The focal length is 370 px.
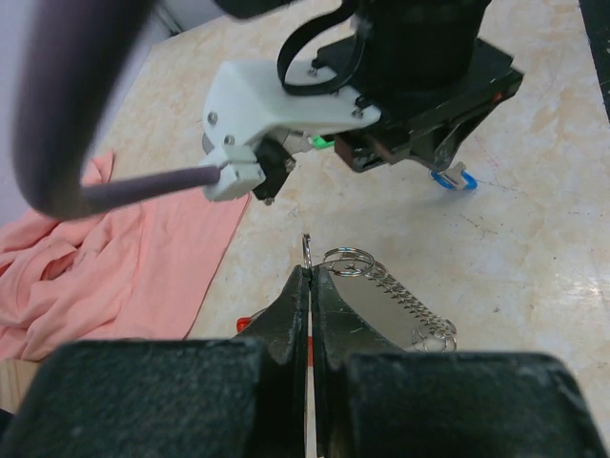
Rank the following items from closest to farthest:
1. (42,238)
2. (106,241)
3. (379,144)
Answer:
1. (379,144)
2. (106,241)
3. (42,238)

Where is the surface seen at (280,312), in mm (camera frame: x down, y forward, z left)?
(22, 99, 8)

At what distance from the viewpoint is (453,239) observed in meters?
0.29

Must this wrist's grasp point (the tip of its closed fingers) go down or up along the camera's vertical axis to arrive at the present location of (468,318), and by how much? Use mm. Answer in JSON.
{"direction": "down", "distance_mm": 43}

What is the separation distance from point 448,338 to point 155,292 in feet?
0.97

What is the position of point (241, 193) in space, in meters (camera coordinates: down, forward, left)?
(-0.016, 0.160, 0.029)

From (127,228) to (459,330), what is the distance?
15.34 inches

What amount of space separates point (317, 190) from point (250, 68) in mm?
218

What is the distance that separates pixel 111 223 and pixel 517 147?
0.46 meters

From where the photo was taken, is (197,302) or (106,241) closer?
(197,302)

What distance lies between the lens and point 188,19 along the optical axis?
0.78m

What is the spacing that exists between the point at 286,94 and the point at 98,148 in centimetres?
61.4

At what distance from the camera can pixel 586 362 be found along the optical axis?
220 millimetres

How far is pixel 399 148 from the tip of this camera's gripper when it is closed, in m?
0.07

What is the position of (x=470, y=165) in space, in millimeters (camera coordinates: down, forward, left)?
(-54, 316, -137)

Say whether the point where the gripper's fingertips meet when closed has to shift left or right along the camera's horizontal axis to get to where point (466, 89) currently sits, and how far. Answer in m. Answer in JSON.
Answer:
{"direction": "right", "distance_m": 0.072}

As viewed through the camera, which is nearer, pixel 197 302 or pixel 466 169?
pixel 466 169

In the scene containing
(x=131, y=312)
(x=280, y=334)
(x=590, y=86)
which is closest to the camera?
(x=280, y=334)

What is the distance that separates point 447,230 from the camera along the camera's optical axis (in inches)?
11.71

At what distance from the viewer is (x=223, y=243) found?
0.40 m

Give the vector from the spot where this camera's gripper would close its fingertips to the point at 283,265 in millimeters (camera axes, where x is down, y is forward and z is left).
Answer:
(15, 202, 26)

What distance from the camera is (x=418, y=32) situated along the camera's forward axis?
0.15 metres

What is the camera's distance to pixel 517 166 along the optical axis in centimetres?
29.7

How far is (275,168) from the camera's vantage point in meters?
0.16

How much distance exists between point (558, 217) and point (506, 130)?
0.09 meters

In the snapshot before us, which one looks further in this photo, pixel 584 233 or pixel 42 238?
pixel 42 238

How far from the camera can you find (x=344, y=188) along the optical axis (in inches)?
14.33
